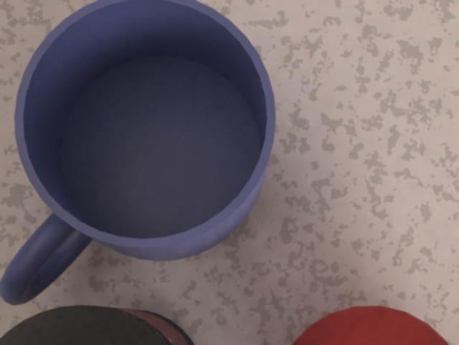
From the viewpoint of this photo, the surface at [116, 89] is 40.4 cm away.
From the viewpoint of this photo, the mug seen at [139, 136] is 40.1 cm away.
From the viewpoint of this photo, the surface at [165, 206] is 39.7 cm away.
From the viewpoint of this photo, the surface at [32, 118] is 34.2 cm away.
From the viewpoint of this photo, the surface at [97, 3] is 33.3 cm away.
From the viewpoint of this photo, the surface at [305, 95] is 40.8 cm away.
